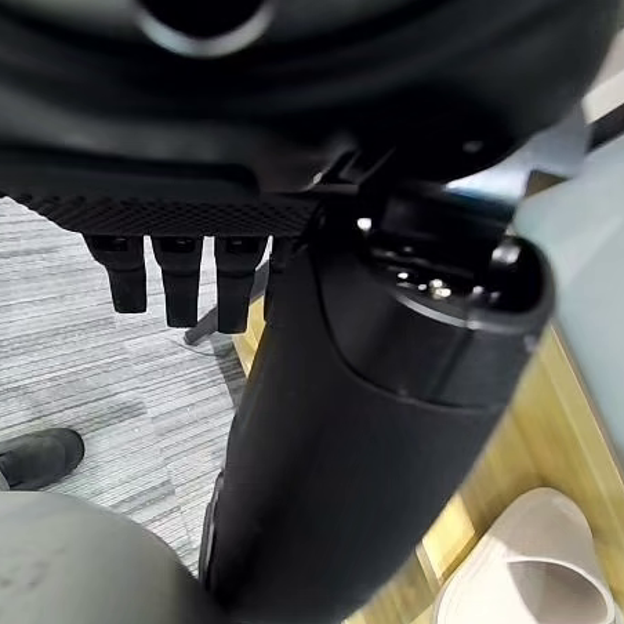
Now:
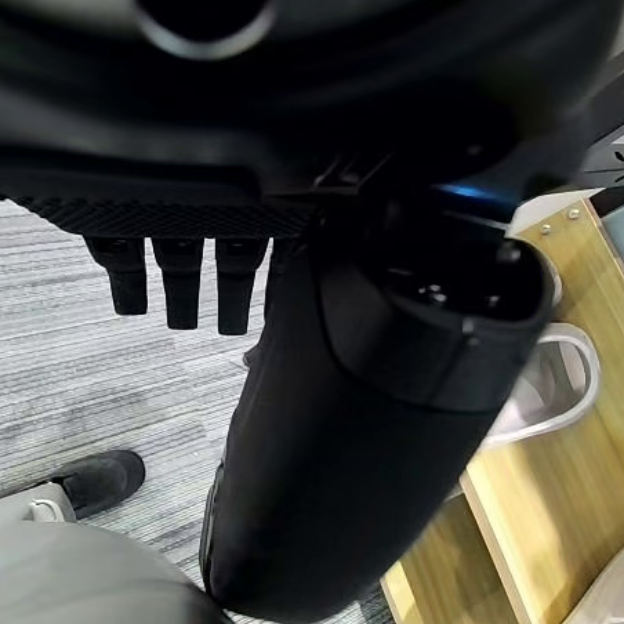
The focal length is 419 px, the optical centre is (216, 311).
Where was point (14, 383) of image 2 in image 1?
out of view
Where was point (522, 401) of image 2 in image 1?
hidden
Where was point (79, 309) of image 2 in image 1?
[13, 287]
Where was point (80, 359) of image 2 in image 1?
[15, 338]
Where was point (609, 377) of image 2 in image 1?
hidden
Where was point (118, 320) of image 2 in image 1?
[55, 299]
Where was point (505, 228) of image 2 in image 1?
on the gripper
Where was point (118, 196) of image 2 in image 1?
on the gripper
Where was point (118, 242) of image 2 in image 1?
on the gripper
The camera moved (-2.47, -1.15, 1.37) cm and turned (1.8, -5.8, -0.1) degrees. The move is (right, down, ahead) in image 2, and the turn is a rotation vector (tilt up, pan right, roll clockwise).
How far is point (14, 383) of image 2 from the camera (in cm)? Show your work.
Same point in image 1: out of view, so can't triangulate
Estimated depth: about 52.1 cm
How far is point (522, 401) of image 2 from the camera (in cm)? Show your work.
Same point in image 1: hidden, so can't triangulate
Estimated depth: about 38.9 cm
